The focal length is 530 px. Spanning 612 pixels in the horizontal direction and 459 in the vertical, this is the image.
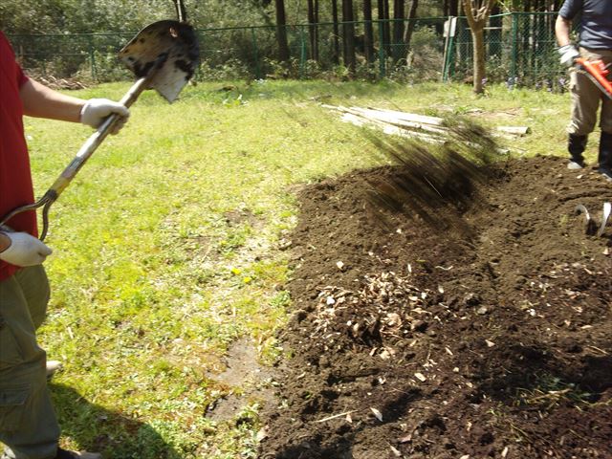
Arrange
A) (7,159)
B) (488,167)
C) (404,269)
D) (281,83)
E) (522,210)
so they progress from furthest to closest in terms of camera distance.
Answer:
(281,83) > (488,167) > (522,210) > (404,269) > (7,159)

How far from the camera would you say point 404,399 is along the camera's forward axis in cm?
271

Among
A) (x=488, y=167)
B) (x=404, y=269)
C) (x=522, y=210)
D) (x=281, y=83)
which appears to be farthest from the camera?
(x=281, y=83)

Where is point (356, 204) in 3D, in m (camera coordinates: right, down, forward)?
(0.46, -0.23, 4.91)

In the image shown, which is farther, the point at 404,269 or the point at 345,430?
the point at 404,269

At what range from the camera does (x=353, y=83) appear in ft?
52.0

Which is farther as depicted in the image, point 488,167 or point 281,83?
point 281,83

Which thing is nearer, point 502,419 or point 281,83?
point 502,419

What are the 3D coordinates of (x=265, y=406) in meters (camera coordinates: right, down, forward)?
(-0.22, 0.94, 2.85)

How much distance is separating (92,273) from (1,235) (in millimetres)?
2361

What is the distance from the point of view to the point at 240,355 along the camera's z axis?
3334 mm

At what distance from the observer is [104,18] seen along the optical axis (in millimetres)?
23953

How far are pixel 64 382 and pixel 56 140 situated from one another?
277 inches

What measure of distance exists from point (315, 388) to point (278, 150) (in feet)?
16.2

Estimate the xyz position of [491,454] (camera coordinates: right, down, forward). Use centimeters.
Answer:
(81, 98, 232)

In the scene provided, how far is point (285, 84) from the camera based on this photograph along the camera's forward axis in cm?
1608

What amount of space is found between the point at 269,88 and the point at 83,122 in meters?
12.9

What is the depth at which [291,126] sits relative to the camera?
8891 millimetres

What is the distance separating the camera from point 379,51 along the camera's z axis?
17.0m

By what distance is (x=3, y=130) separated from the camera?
2170 mm

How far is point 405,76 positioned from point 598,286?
13.5 m

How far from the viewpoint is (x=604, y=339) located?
9.75 ft

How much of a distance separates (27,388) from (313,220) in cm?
306
